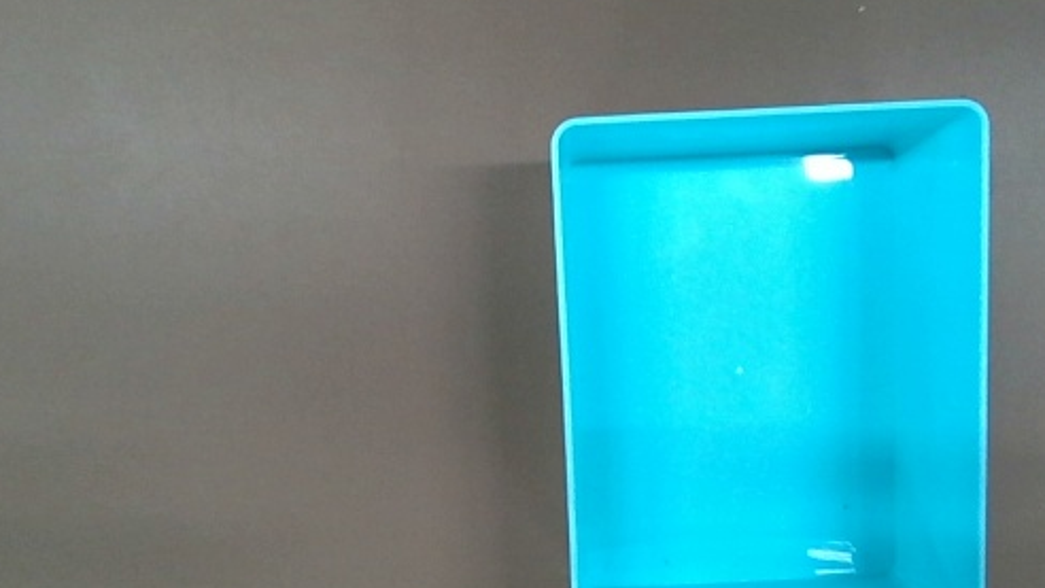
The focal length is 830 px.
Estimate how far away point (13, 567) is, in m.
0.584
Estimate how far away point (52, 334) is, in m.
0.566
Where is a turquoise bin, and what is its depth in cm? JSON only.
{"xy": [772, 268], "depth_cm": 54.8}
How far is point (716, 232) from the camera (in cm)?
54.7
